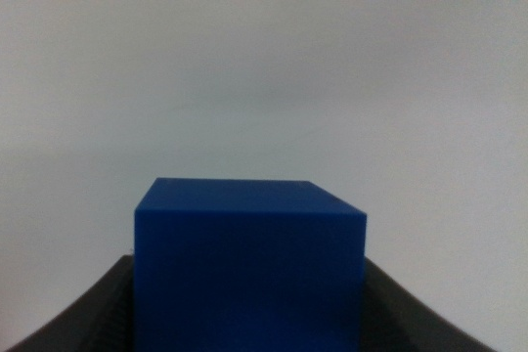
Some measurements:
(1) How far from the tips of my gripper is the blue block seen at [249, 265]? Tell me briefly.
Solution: 0.9cm, roughly.
